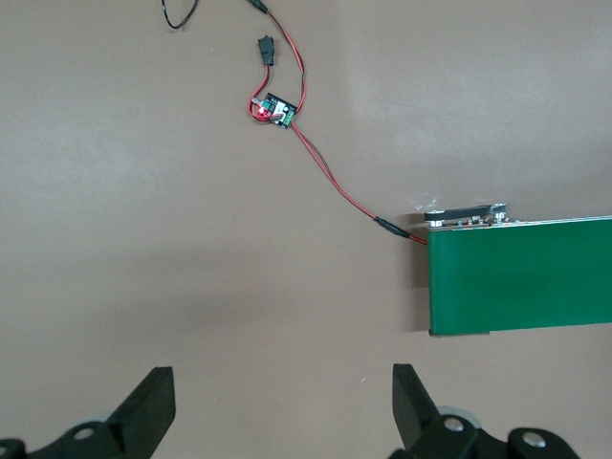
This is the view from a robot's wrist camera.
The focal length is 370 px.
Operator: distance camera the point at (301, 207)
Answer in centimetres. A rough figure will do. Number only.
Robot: 57
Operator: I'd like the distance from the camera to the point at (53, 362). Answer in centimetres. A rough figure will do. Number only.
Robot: 62
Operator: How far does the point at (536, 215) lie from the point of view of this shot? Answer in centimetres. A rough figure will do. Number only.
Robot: 56
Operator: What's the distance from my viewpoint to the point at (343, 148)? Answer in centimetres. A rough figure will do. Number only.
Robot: 56
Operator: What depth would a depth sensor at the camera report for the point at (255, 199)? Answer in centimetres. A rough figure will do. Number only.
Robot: 57
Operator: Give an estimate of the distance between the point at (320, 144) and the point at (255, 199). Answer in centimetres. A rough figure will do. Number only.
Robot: 13
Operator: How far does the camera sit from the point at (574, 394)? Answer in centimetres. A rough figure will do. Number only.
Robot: 61
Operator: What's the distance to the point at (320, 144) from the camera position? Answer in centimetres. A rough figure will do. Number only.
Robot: 56
